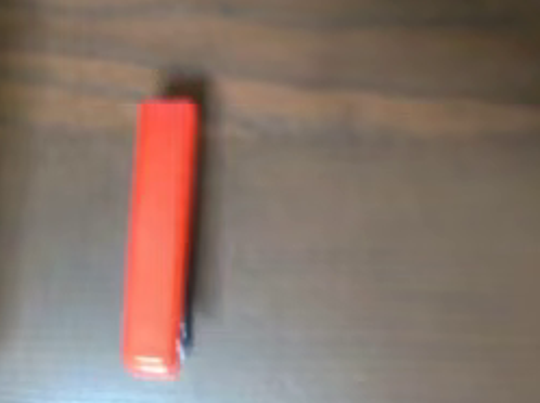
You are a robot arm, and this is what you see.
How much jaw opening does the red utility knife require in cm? The red utility knife is approximately 2.2 cm in width.
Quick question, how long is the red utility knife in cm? Measured along its longest side, the red utility knife is about 10.4 cm.
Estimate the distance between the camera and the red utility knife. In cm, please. The range from the camera to the red utility knife is 26.5 cm.
